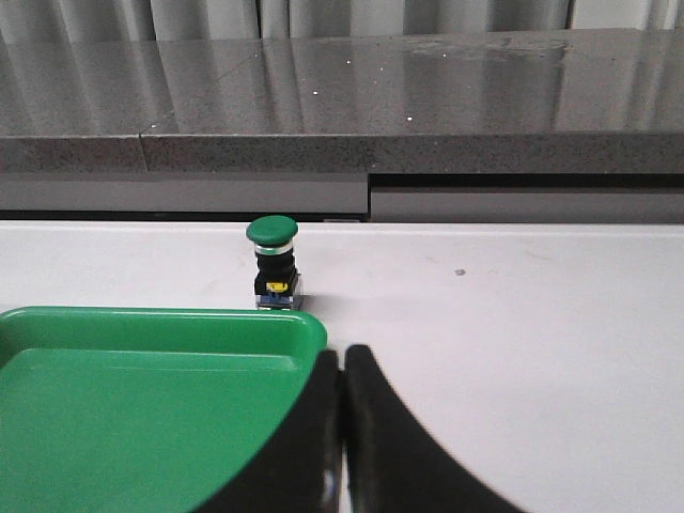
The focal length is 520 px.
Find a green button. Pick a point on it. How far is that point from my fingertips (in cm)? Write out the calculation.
Where the fingertips would meet: at (352, 388), depth ≈ 11.7 cm
Green button: at (271, 230), depth ≈ 38.3 cm
Ahead = object depth − fingertip depth = 38.3 − 11.7 = 26.6 cm
Right of the fingertips ≈ -5.2 cm
Down from the fingertips ≈ -4.2 cm
Total distance = √(ahead² + right² + down²) = √(26.6² + (-5.2)² + (-4.2)²) = 27.4 cm
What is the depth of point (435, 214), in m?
0.55
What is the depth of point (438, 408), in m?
0.33
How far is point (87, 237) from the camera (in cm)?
54.6
